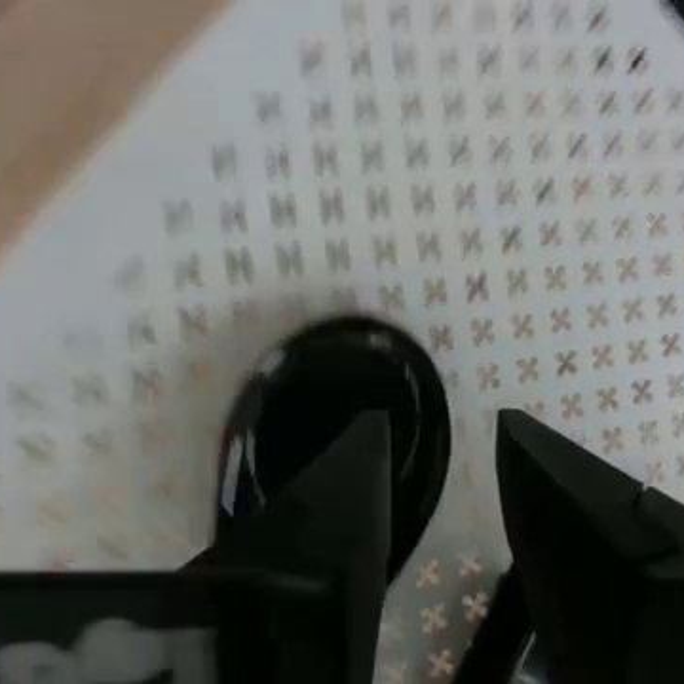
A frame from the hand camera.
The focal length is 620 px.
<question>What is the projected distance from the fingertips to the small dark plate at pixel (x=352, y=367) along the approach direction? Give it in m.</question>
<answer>0.032 metres.</answer>
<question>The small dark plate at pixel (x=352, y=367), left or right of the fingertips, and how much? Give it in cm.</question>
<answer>2.1 centimetres to the left.</answer>
